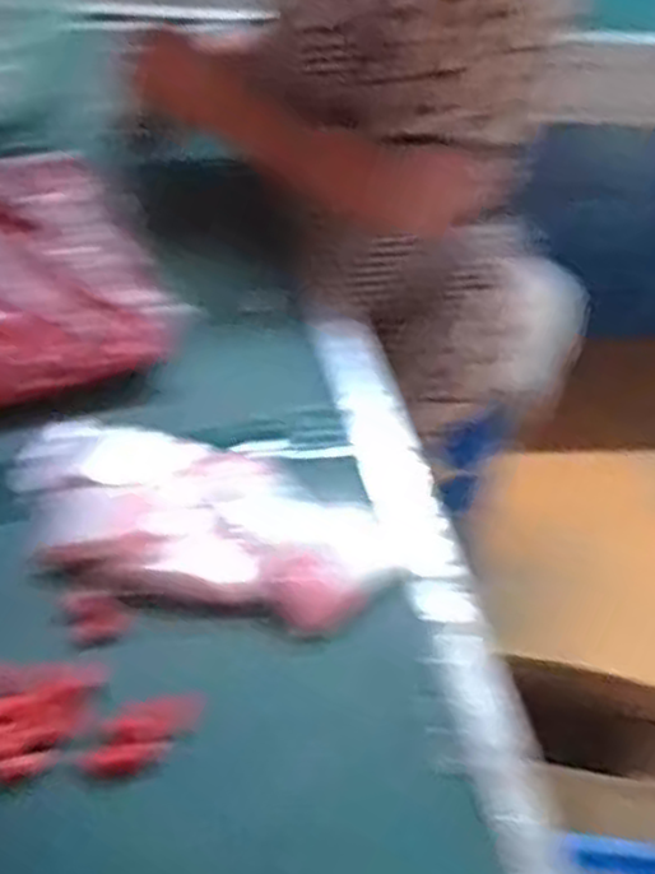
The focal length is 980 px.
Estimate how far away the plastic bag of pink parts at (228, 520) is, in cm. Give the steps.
Opposite edges: (33, 556), (390, 543)
Actual span ≈ 24.3 cm
Span in the image = √((390 - 33)² + (556 - 543)²) = 357 px
Depth = focal length · actual span / span in the image = 980 · 24.3 / 357 = 66.7 cm
